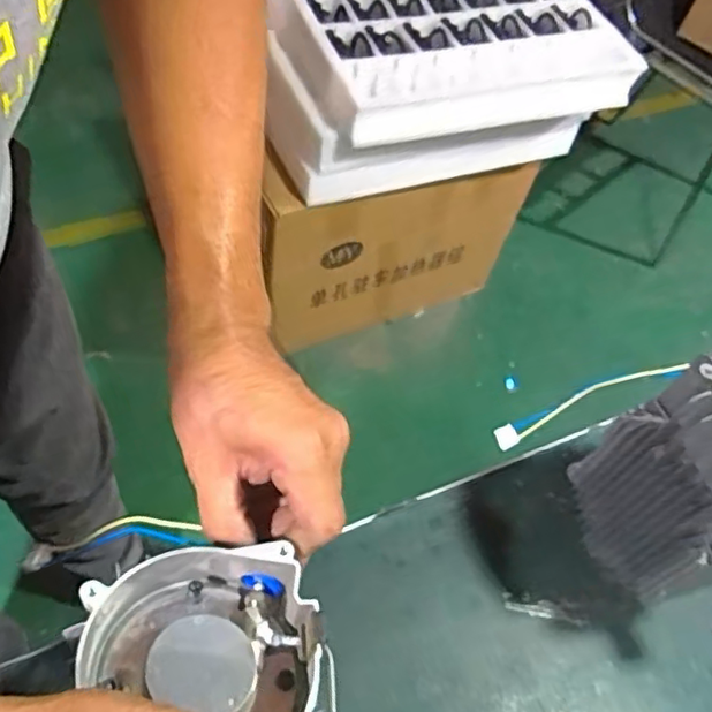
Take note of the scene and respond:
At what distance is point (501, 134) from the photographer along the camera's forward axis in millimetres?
1293

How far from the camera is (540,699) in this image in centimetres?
52.3

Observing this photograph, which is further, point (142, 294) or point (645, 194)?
point (645, 194)

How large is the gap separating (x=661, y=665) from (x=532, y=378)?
111.1 centimetres

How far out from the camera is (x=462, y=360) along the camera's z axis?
1.653 meters

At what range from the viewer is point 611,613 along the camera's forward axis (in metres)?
0.572

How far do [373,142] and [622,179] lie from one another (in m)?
1.218

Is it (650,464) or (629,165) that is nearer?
(650,464)

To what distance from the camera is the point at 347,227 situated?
1.335 m

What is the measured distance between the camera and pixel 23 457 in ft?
2.283

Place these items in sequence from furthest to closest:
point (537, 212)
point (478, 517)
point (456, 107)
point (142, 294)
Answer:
1. point (537, 212)
2. point (142, 294)
3. point (456, 107)
4. point (478, 517)

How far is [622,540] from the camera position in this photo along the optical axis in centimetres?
55.1

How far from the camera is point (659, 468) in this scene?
50.3 cm

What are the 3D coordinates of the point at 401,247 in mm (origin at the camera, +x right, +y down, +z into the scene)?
(87, -211, 1487)

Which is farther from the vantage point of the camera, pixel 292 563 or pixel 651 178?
pixel 651 178

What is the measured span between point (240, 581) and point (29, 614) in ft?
3.262

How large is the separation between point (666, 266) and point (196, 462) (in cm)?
180.5

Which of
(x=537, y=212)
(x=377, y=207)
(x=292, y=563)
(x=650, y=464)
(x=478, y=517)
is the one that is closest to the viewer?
(x=292, y=563)

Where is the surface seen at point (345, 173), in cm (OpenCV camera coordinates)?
(-2.2, -28.2, 117.7)

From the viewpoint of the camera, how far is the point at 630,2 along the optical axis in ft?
5.823

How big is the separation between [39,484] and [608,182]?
1.823m

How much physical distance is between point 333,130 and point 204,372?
0.844 meters

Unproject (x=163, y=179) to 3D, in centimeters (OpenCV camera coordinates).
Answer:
(-10.2, -9.1, 38.1)
